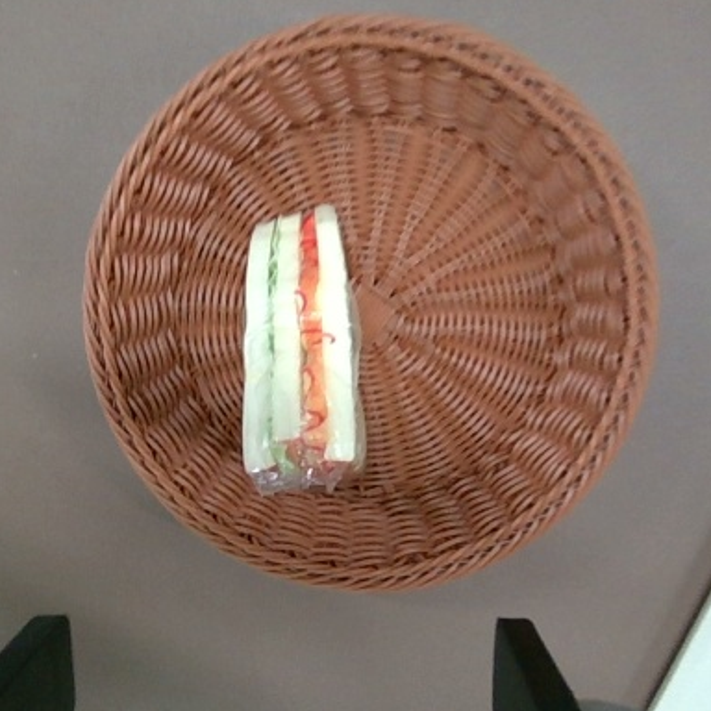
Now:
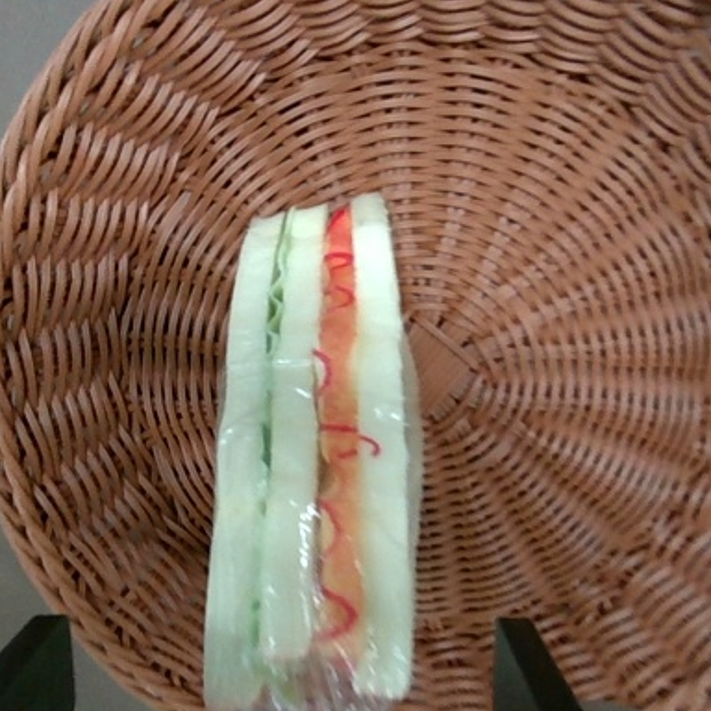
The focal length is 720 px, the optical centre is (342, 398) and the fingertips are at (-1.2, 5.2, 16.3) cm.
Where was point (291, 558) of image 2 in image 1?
[287, 394]
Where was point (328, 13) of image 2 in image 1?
[296, 101]
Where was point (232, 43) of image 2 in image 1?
[239, 122]
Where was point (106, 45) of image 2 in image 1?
[170, 128]
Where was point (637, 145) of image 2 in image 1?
[488, 167]
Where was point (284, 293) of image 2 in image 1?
[277, 263]
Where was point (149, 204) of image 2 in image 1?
[191, 220]
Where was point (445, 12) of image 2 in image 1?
[365, 96]
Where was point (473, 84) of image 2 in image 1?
[385, 136]
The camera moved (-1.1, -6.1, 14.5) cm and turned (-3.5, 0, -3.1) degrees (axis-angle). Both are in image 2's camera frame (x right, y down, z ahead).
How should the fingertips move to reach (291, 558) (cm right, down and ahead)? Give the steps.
Same point in image 1: (287, 394)
Lens distortion: small
Without the rotation = (287, 394) rotated by (3.5, 0, 3.1) degrees = (288, 347)
Parallax in y = 347 - 558 = -211 px
Pixels from centre = 347 - 398 = -51 px
Depth = (focal length * move down - pixels from centre * move ahead) / parallax = (720 * (-6.1) - (-51) * 14.5) / (-211) = (-4392 - (-739.5)) / (-211) = -3652.5 / (-211) = 17.3 cm
Right of the camera = (x - centre x) * depth / focal length = (291 - 342) * 17.3 / 720 = -1.2 cm
Down from the camera = (y - centre y) * depth / focal length = (558 - 398) * 17.3 / 720 = 3.8 cm
From the fingertips = (right, down, depth) - fingertips = (-1.2, 3.8, 17.3) - (-1.2, 5.2, 16.3) = (0.0, -1.4, 1.0) cm
Between the fingers? maybe
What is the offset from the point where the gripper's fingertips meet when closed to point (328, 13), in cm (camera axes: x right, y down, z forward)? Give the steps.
Same point in image 1: (296, 101)
Lens distortion: small
Without the rotation = (296, 101) rotated by (3.5, 0, 3.1) degrees = (313, 46)
Parallax in y = 46 - 13 = 33 px
Pixels from centre = 46 - 398 = -352 px
Depth = (focal length * move down - pixels from centre * move ahead) / parallax = (720 * (-6.1) - (-352) * 14.5) / 33 = (-4392 - (-5104)) / 33 = 712 / 33 = 21.6 cm
Right of the camera = (x - centre x) * depth / focal length = (328 - 342) * 21.6 / 720 = -0.4 cm
Down from the camera = (y - centre y) * depth / focal length = (13 - 398) * 21.6 / 720 = -11.6 cm
From the fingertips = (right, down, depth) - fingertips = (-0.4, -11.6, 21.6) - (-1.2, 5.2, 16.3) = (0.8, -16.8, 5.3) cm
Between the fingers? no
